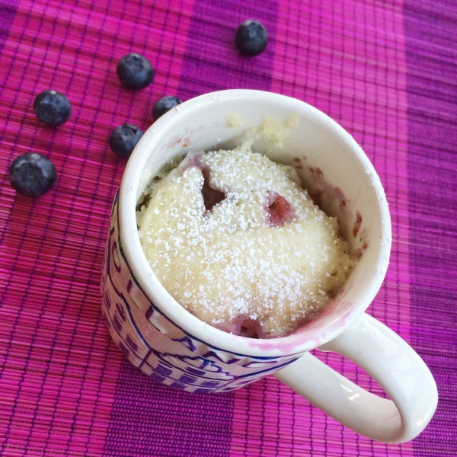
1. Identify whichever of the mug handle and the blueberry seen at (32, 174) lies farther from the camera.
the blueberry
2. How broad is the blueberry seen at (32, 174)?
0.018 m
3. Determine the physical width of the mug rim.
0.076 m
